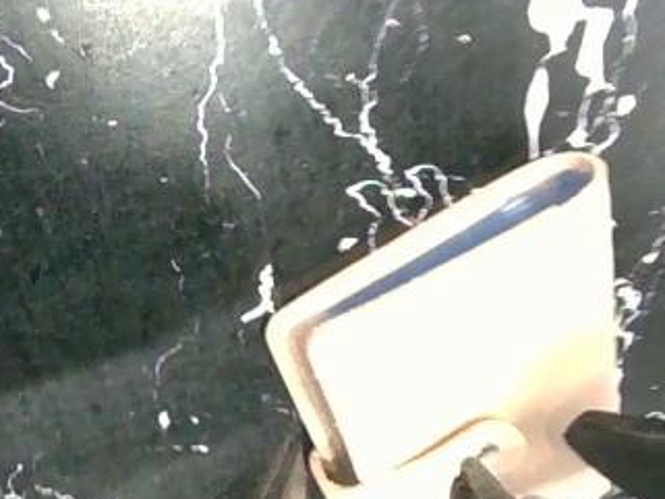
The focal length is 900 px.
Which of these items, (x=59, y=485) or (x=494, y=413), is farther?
(x=494, y=413)

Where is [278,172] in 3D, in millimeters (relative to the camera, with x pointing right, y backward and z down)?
(-9, -163, -13)

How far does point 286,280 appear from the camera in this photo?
0.177 m

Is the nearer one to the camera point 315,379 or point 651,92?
point 315,379

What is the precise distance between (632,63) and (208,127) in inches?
3.81

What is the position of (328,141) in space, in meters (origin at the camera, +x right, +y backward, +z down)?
(0.000, -0.165, -0.019)

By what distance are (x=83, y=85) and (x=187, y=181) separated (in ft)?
0.080

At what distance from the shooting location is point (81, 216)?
149mm

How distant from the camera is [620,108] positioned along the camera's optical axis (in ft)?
0.653

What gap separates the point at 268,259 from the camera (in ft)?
0.563

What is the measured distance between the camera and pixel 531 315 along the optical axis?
0.639 feet

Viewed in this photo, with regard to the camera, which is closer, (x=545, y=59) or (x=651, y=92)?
(x=545, y=59)

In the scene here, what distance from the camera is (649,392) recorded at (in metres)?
0.270

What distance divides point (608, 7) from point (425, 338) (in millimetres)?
76

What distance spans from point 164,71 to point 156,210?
0.024 meters

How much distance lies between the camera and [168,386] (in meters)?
0.174

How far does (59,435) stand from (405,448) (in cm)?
7.3

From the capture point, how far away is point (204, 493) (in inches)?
7.64

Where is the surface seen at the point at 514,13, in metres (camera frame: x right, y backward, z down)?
(0.035, -0.172, -0.044)

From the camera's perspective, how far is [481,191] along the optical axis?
190mm

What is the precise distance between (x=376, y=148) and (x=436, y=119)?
0.045 feet
